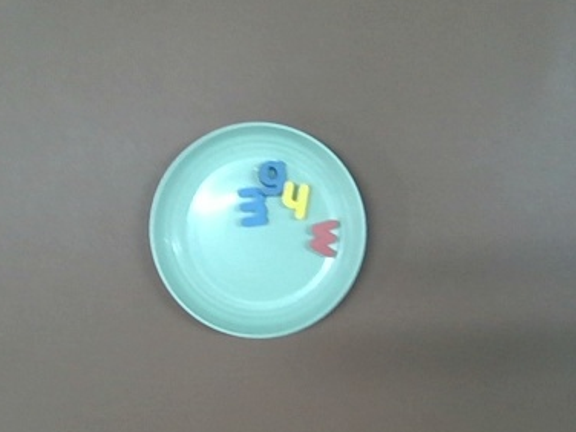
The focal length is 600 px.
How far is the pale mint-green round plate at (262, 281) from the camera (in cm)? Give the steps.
Real size ≈ 20.1 cm
Edges: (149, 230), (365, 230)
Apparent size = 365 - 149 = 216 px
Distance from the camera = focal length * real size / apparent size = 600 * 20.1 / 216 = 55.8 cm
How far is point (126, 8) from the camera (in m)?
0.563
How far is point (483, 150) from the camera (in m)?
0.560
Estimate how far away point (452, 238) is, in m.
0.569
